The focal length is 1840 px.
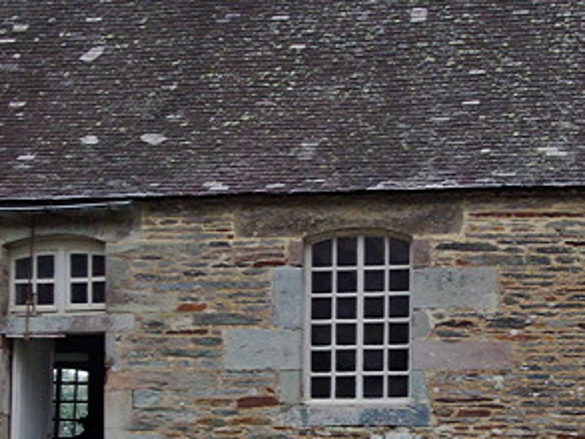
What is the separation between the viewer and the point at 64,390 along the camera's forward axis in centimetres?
2052

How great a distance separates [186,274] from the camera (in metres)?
16.6

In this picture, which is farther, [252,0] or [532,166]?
[252,0]

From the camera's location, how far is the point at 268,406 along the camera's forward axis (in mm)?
16318

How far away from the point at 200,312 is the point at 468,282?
241cm

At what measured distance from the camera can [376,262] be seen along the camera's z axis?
54.4ft

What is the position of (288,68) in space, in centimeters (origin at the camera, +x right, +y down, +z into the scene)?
(-4, -148, 1807)

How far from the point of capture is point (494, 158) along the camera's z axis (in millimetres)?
16294

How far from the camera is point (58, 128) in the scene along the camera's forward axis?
1772 centimetres

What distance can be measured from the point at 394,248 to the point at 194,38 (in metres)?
3.54

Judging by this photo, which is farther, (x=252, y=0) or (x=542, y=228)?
(x=252, y=0)

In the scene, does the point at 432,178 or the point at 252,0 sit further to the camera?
the point at 252,0

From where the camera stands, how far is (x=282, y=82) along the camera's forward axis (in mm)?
17878

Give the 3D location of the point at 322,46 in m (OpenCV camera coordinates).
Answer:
(0.30, -1.71, 18.27)

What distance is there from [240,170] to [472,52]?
2.67 meters

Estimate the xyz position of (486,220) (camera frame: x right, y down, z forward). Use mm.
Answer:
(1685, 8, 16138)

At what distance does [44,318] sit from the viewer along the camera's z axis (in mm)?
16939

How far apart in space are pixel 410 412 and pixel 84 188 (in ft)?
11.9

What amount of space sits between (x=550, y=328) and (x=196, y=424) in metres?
3.24

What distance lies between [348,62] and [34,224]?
3.47 metres

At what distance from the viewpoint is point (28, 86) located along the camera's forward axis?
60.3 ft
